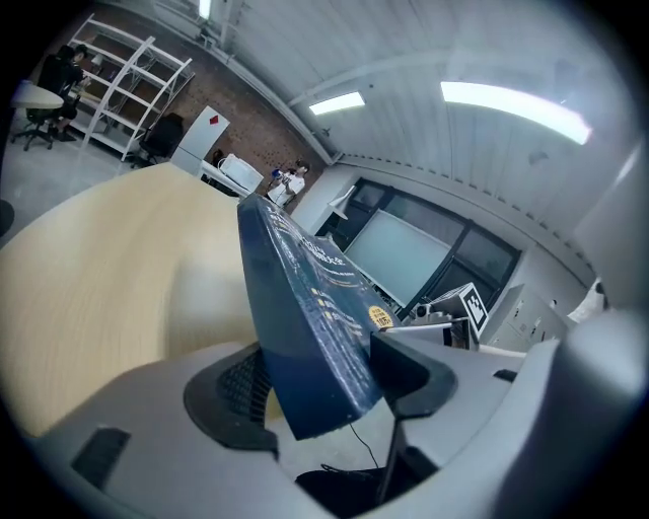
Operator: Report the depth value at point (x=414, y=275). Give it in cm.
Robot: 229.5 cm
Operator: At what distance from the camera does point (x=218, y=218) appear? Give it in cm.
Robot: 44.3 cm
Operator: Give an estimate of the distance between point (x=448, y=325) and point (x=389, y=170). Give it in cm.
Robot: 331.6 cm
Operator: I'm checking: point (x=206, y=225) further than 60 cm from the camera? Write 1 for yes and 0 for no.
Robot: 0
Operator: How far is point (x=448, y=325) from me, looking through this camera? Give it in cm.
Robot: 13.4 cm
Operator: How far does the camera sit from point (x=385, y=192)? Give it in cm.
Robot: 294.7 cm
